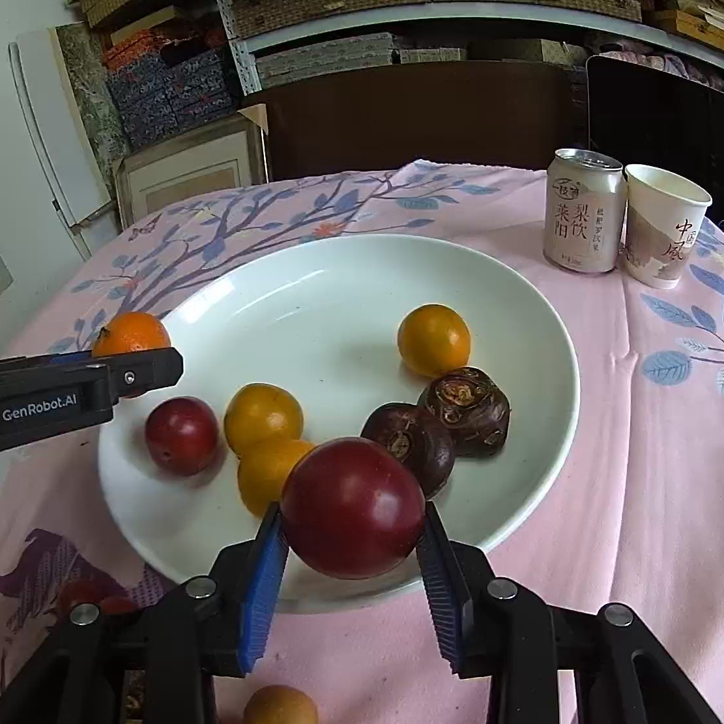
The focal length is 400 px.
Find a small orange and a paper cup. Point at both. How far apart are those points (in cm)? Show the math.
Small orange: pixel (432, 333), depth ≈ 18.9 cm
Paper cup: pixel (667, 204), depth ≈ 18.1 cm
Difference in the image plane ≈ 20.3 cm
Depth difference = 18.9 - 18.1 = 0.8 cm
Straight-line distance = √(difference in the image plane² + depth difference²) = √(20.3² + 0.8²) = 20.3 cm
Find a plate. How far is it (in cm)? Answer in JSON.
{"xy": [309, 318], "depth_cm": 26.8}
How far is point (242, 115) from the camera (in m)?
0.876
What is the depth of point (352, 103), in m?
0.830
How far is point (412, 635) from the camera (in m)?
0.138
